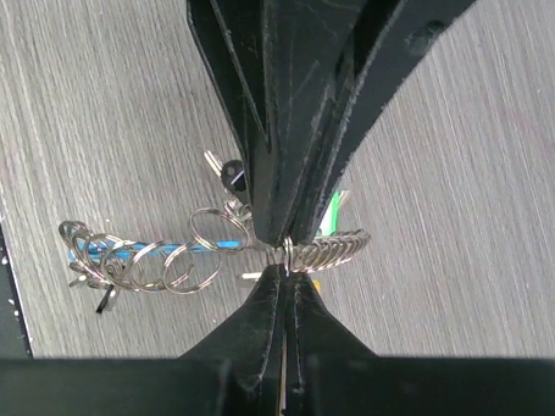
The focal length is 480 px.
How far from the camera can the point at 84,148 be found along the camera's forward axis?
299mm

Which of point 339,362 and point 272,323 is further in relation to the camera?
point 272,323

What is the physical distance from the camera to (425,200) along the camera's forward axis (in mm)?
370

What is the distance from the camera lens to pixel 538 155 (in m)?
0.409

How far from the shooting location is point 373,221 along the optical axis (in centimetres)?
35.4

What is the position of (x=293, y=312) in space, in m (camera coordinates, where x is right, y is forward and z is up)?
(0.003, 0.102, -0.023)

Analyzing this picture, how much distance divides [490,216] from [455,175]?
0.156ft

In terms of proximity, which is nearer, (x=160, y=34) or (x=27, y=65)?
(x=27, y=65)

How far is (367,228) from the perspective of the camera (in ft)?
1.154

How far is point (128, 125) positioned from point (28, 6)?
9.1 centimetres

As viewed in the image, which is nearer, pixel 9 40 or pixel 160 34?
pixel 9 40

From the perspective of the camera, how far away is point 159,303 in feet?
0.994

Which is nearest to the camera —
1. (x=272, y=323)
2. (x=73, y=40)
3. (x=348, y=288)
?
(x=272, y=323)

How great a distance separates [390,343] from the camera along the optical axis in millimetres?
349

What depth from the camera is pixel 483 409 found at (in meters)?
0.031

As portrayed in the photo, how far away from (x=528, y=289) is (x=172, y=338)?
0.960 ft

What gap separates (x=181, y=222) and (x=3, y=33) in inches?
6.07

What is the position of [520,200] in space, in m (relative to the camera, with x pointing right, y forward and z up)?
(0.207, 0.398, 0.006)

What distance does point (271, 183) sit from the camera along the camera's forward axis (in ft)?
0.433

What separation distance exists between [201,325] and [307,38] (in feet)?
0.807

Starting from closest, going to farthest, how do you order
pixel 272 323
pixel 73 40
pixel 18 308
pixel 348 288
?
pixel 272 323 < pixel 18 308 < pixel 73 40 < pixel 348 288

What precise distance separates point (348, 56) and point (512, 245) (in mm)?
345

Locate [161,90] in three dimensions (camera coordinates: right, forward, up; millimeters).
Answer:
(-76, 317, 76)
